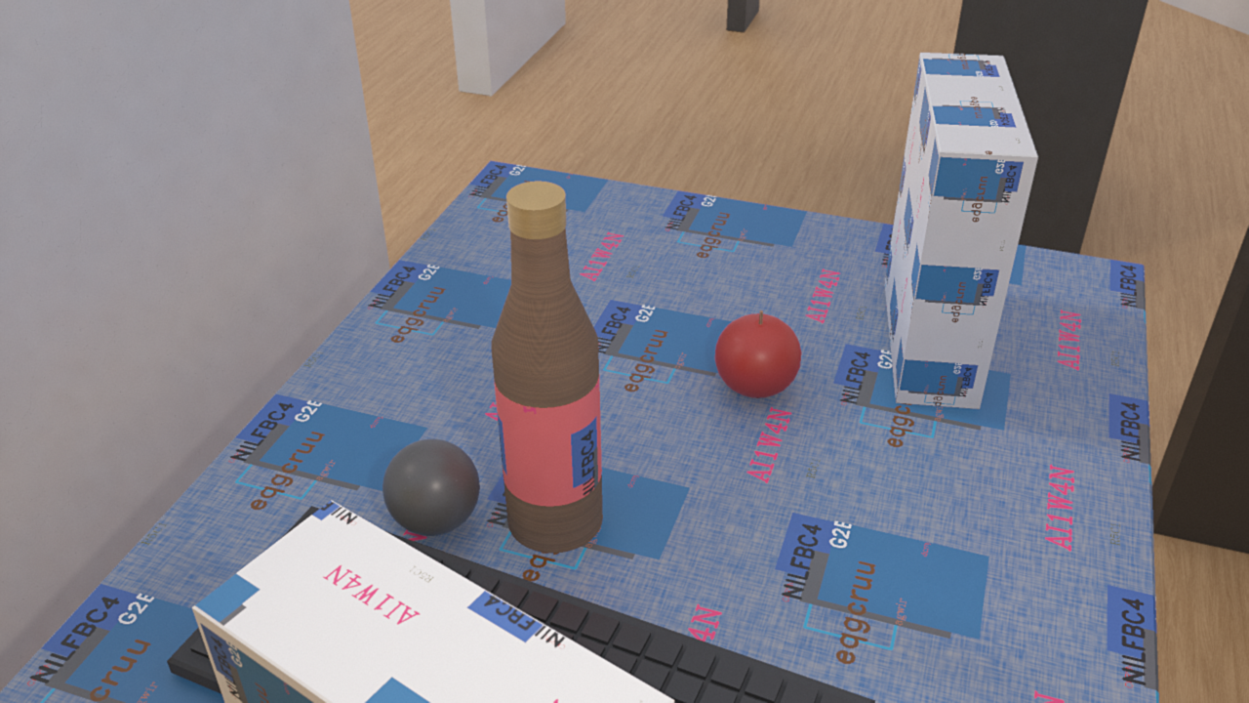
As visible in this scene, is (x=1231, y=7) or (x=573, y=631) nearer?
(x=573, y=631)

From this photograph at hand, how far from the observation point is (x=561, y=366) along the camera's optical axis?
2.035 feet

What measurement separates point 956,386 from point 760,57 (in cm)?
299.4

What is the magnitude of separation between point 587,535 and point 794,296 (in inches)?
12.26

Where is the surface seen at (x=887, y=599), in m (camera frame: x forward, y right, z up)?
(0.671, 0.153, -0.145)

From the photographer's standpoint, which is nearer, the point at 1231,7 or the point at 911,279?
the point at 911,279

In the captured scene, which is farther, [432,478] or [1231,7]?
[1231,7]

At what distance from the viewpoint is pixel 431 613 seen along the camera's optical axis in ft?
1.31

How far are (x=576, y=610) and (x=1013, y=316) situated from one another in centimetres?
45.1

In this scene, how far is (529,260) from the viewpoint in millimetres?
594

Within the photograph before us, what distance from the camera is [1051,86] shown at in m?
2.41

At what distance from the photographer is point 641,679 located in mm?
608

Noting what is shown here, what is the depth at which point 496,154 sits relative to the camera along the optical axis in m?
3.11

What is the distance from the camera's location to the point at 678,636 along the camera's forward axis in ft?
2.08

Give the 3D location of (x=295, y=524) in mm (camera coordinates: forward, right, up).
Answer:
(704, -201, -106)

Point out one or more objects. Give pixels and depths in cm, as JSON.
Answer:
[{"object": "ball", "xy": [430, 487], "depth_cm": 67.8}, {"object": "bottle", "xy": [546, 383], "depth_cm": 62.3}]

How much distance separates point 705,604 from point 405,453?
0.654ft

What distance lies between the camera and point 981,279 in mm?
746
